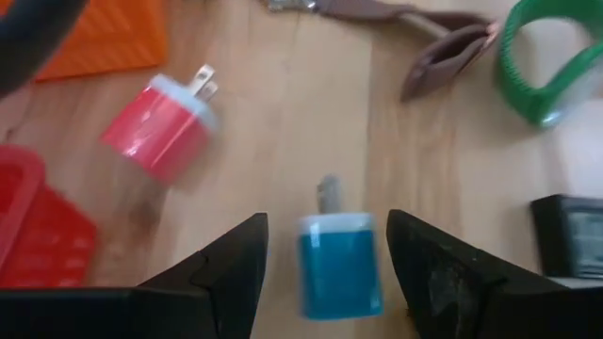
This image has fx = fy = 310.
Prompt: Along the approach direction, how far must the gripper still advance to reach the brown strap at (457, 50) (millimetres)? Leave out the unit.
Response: 61

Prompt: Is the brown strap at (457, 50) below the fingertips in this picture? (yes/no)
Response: no

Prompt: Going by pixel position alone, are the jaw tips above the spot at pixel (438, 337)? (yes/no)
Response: yes

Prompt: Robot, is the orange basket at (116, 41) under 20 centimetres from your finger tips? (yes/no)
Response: yes

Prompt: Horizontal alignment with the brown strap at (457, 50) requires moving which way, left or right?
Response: right

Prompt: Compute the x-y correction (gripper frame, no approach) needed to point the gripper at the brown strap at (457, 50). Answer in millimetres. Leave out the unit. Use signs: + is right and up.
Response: (64, 61)

